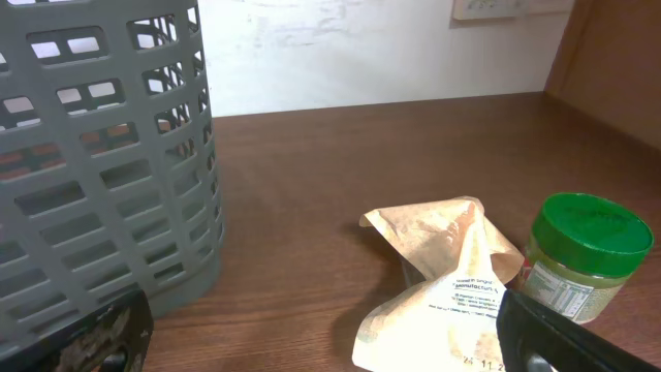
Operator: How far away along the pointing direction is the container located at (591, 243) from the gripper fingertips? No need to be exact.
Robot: 11 cm
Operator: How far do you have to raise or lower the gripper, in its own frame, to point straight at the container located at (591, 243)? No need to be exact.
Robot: 5 cm down
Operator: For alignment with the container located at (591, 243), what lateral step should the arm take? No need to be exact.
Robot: 17 cm to the right
